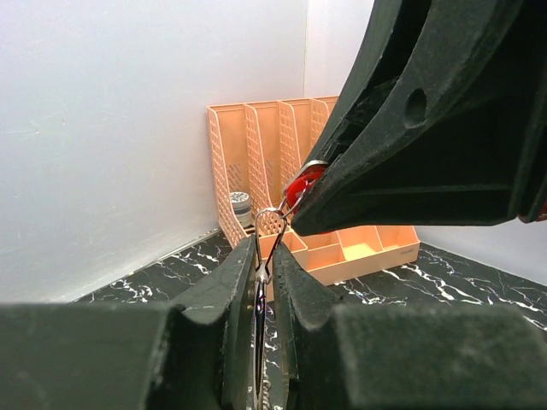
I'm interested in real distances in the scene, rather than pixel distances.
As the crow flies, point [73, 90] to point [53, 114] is 49mm.
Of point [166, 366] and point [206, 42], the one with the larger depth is point [206, 42].
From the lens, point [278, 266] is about 109mm away.
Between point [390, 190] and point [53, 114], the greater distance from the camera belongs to point [53, 114].
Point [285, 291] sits 88mm from the camera.
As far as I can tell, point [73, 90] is 524mm from the camera.
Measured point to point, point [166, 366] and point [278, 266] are 75mm apart.
